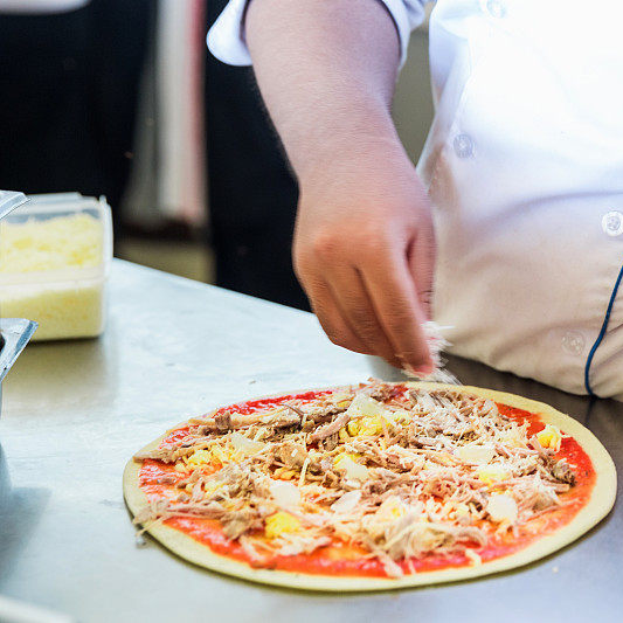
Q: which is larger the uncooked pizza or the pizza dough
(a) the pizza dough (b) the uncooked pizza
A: b
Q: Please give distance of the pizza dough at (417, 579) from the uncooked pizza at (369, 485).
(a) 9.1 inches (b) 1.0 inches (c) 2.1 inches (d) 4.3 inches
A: d
